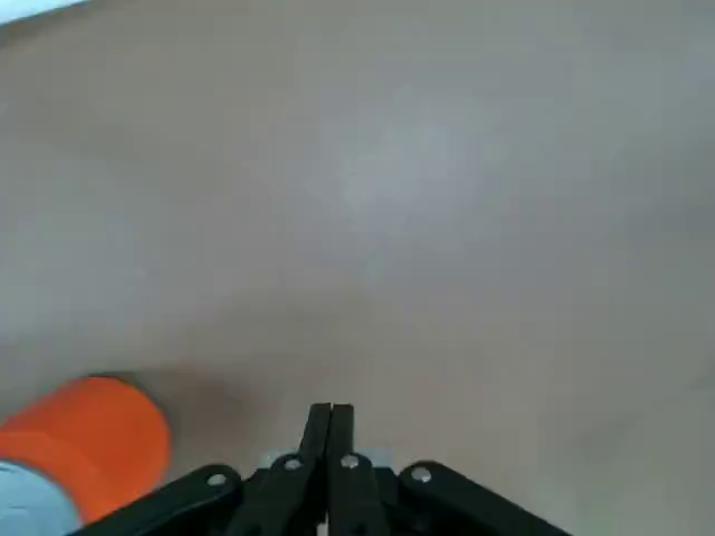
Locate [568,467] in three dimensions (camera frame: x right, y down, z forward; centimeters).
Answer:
(31.3, 29.5, 63.5)

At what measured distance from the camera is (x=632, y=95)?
591mm

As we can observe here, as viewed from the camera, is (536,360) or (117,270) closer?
(117,270)

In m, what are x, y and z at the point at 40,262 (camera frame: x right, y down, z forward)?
(-0.400, -0.006, 0.546)

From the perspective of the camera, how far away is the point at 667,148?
1.976 ft

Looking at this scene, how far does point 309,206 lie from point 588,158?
38.9 centimetres

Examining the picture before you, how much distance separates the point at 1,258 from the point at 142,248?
0.172 m

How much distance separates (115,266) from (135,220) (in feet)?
0.211

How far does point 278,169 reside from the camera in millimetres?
561

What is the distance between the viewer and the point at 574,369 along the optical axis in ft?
2.037

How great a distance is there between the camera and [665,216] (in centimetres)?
61.1

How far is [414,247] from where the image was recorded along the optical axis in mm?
585

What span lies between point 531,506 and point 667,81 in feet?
2.085

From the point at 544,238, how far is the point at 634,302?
16.9 cm

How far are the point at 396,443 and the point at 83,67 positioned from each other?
24.93 inches

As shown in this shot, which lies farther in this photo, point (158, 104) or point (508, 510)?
point (158, 104)

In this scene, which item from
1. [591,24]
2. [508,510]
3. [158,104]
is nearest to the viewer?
[508,510]

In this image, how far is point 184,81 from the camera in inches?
21.29

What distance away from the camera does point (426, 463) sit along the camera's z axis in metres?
0.109

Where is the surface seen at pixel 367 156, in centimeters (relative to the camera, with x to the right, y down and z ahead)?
(1.2, -14.6, 56.9)

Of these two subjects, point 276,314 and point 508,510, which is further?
point 276,314

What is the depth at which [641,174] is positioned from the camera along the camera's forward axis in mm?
602

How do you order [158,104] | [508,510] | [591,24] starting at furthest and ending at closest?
1. [591,24]
2. [158,104]
3. [508,510]
